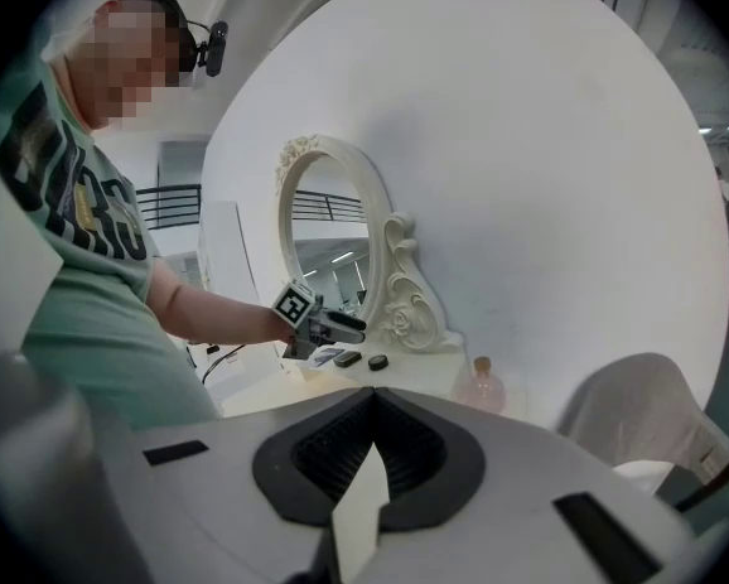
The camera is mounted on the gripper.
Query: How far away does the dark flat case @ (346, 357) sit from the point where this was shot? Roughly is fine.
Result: 21in.
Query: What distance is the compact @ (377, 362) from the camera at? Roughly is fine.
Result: 17in.
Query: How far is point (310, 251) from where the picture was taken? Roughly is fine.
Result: 28in.
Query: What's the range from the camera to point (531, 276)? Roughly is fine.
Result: 11in.
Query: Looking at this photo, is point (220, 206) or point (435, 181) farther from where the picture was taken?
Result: Point (220, 206).
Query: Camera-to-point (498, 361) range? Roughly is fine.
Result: 13in.
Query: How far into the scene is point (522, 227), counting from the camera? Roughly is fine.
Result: 10in.
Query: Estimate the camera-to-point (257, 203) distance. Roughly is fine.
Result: 37in.
